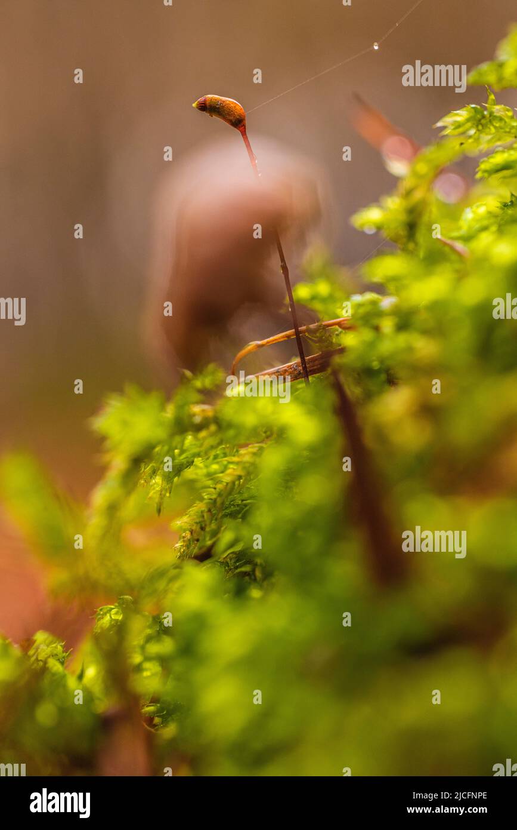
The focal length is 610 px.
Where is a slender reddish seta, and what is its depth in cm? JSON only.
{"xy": [240, 123], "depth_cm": 2.9}
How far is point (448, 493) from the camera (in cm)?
2.0
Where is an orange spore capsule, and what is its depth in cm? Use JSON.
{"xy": [223, 110], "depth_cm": 2.9}
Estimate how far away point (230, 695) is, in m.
0.016
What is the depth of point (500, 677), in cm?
1.6
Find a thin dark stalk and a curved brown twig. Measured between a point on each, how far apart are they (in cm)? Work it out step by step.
Thin dark stalk: at (283, 266), depth ≈ 2.9 cm
Curved brown twig: at (289, 337), depth ≈ 3.5 cm
Gap in the image plane ≈ 0.3 cm
Depth gap = 3.5 - 2.9 = 0.6 cm
Distance = sqrt(gap in the image plane^2 + depth gap^2) = sqrt(0.3^2 + 0.6^2) = 0.7 cm
